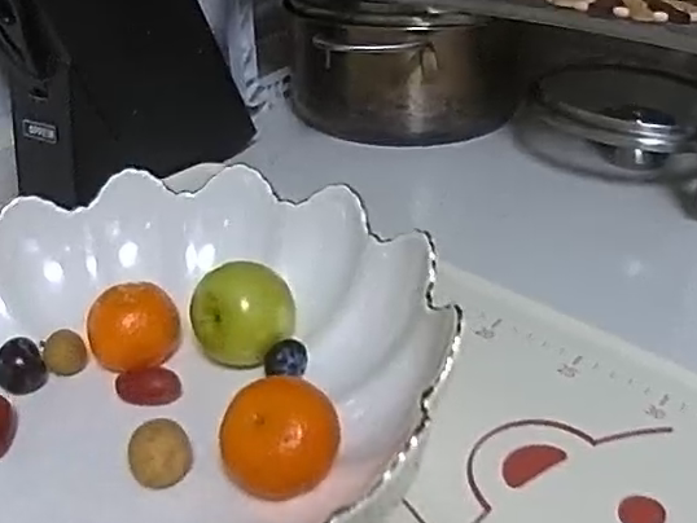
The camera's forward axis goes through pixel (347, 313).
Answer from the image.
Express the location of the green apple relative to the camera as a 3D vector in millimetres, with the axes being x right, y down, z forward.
(-52, -15, 357)
